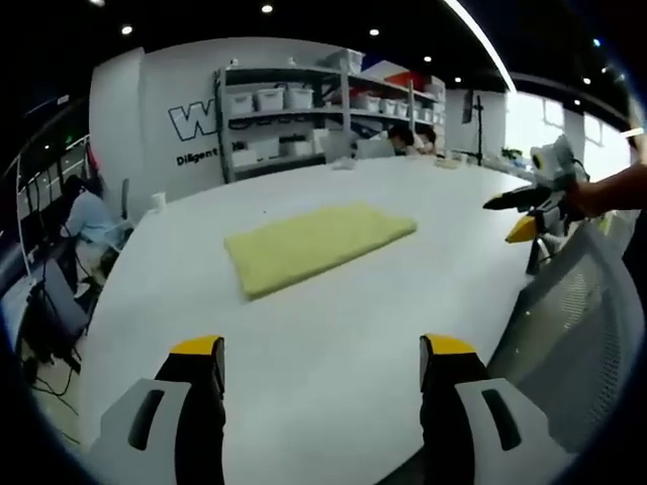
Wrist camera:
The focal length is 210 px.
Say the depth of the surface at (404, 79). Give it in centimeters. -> Roughly 342.1 cm.
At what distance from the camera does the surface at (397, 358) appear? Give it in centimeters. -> That's 19.1 cm.
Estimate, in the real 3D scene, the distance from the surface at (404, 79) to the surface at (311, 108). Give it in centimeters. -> Best guess: 304.7 cm.
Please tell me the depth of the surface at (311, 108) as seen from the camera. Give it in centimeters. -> Approximately 205.9 cm.
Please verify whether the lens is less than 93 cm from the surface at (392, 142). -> No
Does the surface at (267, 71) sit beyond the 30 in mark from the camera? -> Yes
